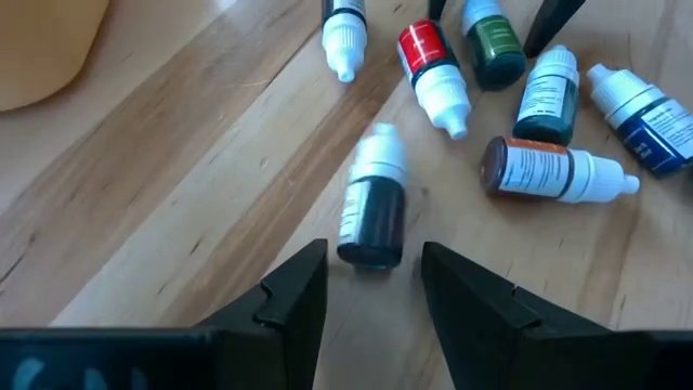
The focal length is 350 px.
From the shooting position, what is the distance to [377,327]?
10.2 centimetres

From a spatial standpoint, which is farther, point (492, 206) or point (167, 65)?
point (167, 65)

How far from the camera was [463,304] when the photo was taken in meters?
0.078

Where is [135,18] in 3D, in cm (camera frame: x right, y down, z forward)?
(-9.4, -7.9, 15.2)

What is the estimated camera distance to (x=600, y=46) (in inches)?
6.24

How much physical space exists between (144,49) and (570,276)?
182mm

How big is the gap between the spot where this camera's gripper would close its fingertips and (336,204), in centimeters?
2.4

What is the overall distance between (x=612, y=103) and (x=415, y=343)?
11.4 cm

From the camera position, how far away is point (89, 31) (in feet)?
0.454

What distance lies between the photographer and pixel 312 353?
0.082m

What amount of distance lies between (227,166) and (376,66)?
0.073 metres

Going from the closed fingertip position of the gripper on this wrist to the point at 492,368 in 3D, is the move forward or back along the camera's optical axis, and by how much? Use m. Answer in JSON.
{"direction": "back", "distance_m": 0.042}

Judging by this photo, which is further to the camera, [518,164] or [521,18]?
[521,18]

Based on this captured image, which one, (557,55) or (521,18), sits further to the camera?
(521,18)

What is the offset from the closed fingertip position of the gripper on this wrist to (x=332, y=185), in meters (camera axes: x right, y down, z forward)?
(-0.016, -0.023, 0.012)

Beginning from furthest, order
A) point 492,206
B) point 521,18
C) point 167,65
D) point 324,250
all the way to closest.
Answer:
point 521,18 > point 167,65 > point 492,206 > point 324,250

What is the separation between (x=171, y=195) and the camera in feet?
0.384

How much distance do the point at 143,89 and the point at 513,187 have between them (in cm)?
14.1

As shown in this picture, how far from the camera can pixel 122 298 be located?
0.102 metres

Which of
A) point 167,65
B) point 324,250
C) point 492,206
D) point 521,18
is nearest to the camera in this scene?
point 324,250

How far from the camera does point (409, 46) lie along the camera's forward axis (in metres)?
0.134

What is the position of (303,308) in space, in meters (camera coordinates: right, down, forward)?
(-0.009, 0.022, 0.070)

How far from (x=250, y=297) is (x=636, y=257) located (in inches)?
4.86

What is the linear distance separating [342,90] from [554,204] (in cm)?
8.9

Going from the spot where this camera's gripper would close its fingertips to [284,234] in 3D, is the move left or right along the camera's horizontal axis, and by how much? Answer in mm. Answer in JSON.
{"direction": "left", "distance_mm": 31}

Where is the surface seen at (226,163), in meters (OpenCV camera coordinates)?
(-0.043, -0.012, 0.123)

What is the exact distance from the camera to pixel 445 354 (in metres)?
0.089
